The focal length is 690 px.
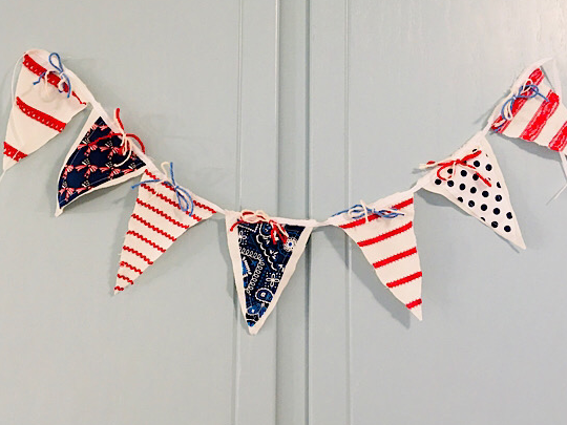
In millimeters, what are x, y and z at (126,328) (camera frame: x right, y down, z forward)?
(-238, 176, 1057)

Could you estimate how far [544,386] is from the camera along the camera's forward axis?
1.06 meters

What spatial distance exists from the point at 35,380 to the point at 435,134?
72cm

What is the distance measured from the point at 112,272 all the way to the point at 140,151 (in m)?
0.19

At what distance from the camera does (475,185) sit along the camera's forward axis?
1065mm

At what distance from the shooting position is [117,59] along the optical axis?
3.56 ft

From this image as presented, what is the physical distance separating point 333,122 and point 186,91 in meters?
0.24

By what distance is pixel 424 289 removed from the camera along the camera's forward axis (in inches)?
42.1

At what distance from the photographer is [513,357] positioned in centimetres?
106

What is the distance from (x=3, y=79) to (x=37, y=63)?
60mm

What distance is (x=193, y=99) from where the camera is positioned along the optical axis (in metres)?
1.08

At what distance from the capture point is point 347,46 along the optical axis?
109 centimetres

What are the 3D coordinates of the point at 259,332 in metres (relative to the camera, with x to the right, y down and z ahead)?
(-0.04, 0.18, 1.06)

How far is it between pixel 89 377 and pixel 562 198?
0.78 meters

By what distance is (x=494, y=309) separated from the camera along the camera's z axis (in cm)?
107

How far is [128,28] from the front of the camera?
42.8 inches

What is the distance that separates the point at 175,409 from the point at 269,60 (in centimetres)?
56

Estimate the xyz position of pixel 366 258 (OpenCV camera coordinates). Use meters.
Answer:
(0.13, 0.07, 1.06)
